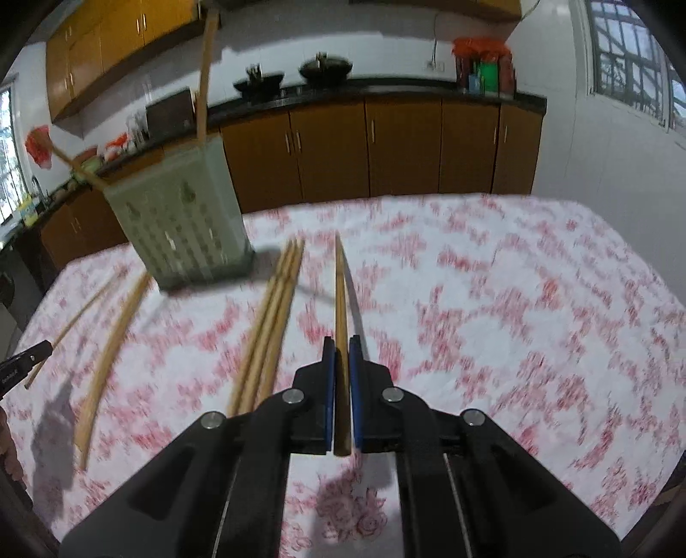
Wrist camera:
### Are the camera and point 233,435 separated by more than 10 cm?
no

### Are the camera and point 374,250 separated by more than 14 cm?
yes

### Are the camera and point 295,73 separated by more than 70 cm?
yes

### Are the camera and point 347,461 separated by more than 20 cm?
no

### Are the camera and point 275,108 separated by more than 40 cm?
yes

### Are the camera and point 483,127 separated by more than 80 cm?
yes

### How far away does point 404,403 sit from the point where this was shot?
~7.4 cm

